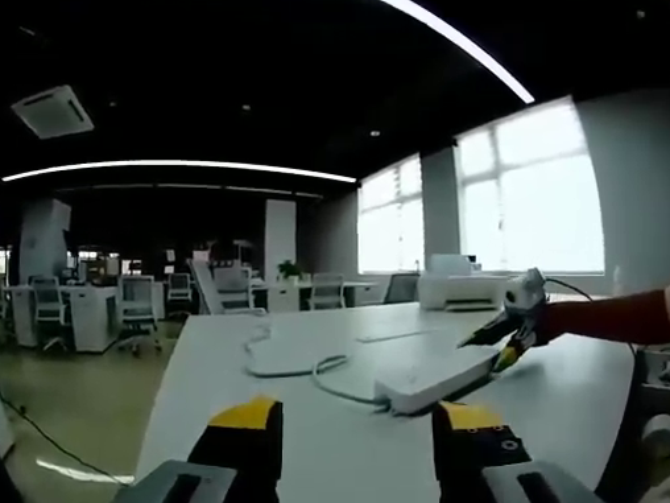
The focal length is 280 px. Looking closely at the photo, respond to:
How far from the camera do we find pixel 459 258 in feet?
4.82

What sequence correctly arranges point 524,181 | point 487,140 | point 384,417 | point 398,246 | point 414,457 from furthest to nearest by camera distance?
point 398,246 → point 487,140 → point 524,181 → point 384,417 → point 414,457

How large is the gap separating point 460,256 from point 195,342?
139.4cm

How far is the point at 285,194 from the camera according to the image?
6132 mm

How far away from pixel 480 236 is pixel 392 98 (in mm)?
1904

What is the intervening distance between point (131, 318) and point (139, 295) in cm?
30.3

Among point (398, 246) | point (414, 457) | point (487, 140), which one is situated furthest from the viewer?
point (398, 246)

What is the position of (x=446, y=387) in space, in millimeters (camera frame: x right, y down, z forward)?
(138, 168, 295)

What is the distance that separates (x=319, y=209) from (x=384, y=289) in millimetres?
2939

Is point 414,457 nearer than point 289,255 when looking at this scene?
Yes

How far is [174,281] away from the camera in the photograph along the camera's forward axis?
4.69 m

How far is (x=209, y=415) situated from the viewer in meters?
0.27

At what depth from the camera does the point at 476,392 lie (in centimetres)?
31.0

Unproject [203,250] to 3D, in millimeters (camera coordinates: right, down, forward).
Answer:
(-2965, -78, 5759)

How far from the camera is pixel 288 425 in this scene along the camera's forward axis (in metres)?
0.26

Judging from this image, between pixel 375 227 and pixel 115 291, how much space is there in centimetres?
405.2

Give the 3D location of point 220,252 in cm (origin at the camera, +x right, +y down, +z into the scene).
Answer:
(-261.1, -0.8, 596.0)

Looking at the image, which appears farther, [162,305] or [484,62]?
[162,305]

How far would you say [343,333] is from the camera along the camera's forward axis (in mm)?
763

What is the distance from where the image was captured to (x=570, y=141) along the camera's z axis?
1815mm

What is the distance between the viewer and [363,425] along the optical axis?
25.9 centimetres

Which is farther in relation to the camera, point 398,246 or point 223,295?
point 398,246

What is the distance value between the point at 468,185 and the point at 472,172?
0.17m
